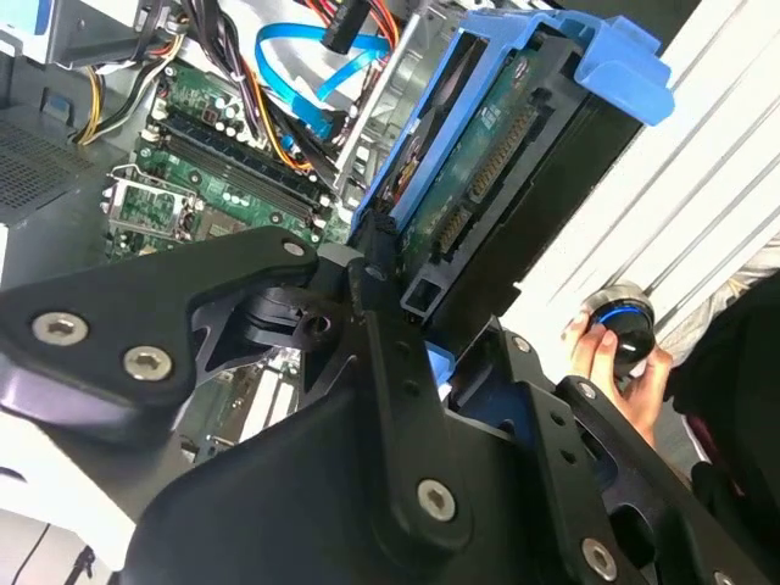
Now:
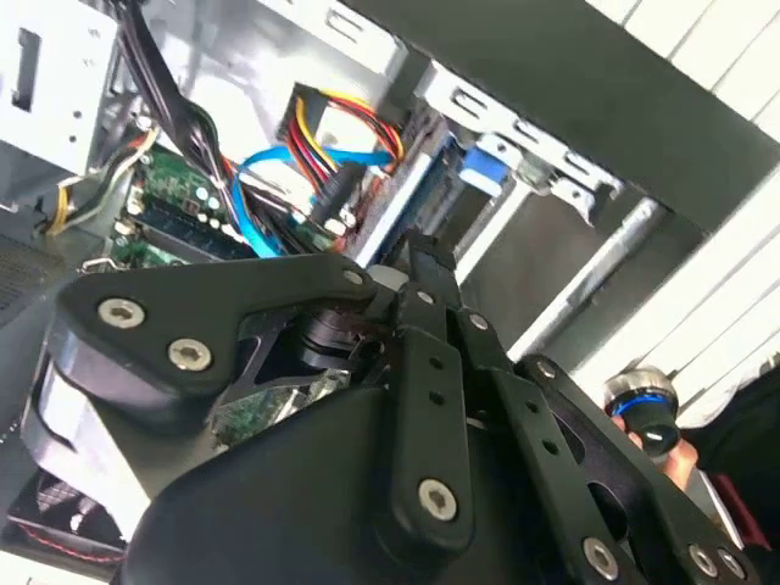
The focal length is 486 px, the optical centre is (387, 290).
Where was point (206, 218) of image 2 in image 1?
[223, 127]
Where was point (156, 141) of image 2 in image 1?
[179, 54]
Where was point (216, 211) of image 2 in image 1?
[232, 120]
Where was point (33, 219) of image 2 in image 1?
[66, 132]
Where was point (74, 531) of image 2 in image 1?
hidden
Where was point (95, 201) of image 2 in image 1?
[123, 112]
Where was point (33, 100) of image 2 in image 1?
out of view
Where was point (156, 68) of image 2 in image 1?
out of view
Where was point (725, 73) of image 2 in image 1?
out of view
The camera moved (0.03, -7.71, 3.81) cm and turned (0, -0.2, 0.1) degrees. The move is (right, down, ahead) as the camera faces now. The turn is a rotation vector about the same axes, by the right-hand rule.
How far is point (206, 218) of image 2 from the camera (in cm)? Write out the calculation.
Match in image 1: (223, 127)
Lens distortion: small
Without the rotation = (223, 127) rotated by (0, 0.2, -0.1) degrees = (225, 127)
Shift in y = 127 - 218 = -91 px
Pixels from centre = 127 - 290 = -163 px
Depth = (focal length * move down - pixels from centre * move ahead) / shift = (486 * (-7.71) - (-163) * 3.81) / (-91) = (-3747.06 - (-621.03)) / (-91) = -3126.03 / (-91) = 34.4 cm
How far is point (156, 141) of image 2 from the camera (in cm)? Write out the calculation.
Match in image 1: (179, 54)
Lens distortion: small
Without the rotation = (179, 54) rotated by (0, 0.2, -0.1) degrees = (181, 55)
Shift in y = 55 - 141 = -86 px
Pixels from centre = 55 - 290 = -235 px
Depth = (focal length * move down - pixels from centre * move ahead) / shift = (486 * (-7.71) - (-235) * 3.81) / (-86) = (-3747.06 - (-895.35)) / (-86) = -2851.71 / (-86) = 33.2 cm
